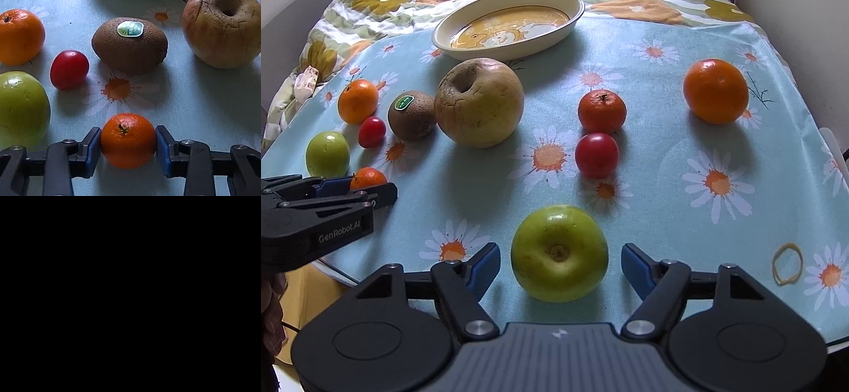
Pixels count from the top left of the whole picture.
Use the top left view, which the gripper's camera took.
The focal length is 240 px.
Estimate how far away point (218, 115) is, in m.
0.173
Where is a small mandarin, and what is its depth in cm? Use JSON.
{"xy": [128, 140], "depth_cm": 12.8}
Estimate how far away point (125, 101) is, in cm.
18.6
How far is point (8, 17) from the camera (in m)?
0.193
